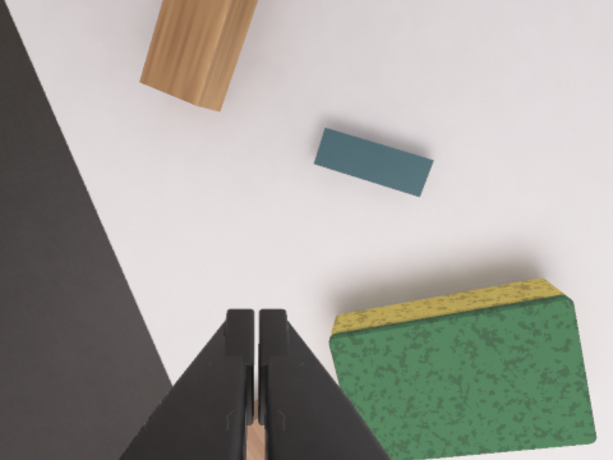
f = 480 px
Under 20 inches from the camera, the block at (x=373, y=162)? yes
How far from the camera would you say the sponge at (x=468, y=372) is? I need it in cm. about 21.6 centimeters
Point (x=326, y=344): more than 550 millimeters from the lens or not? no
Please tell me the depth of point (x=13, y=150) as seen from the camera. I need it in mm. about 984 millimeters
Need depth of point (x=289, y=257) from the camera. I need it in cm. about 25.7 centimeters
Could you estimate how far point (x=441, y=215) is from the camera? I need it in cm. about 24.3 centimeters
